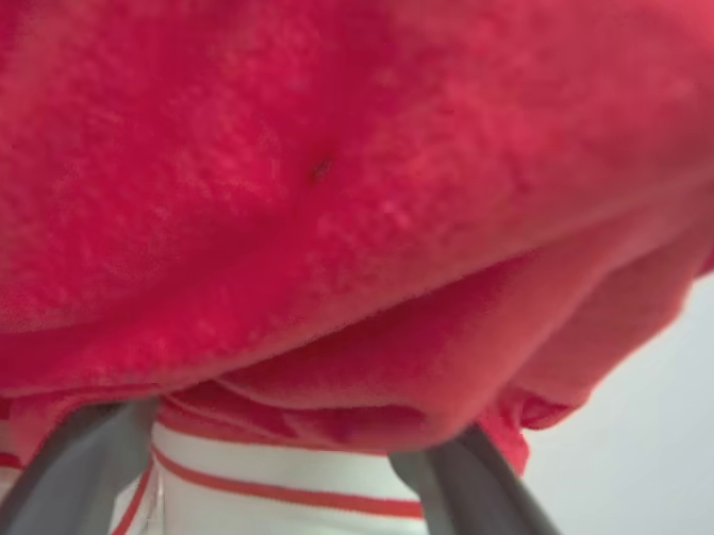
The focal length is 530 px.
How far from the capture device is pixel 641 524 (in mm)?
509

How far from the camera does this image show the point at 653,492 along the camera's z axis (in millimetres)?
504

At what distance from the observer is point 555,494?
542mm

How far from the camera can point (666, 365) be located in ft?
1.631

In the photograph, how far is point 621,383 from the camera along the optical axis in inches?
20.21
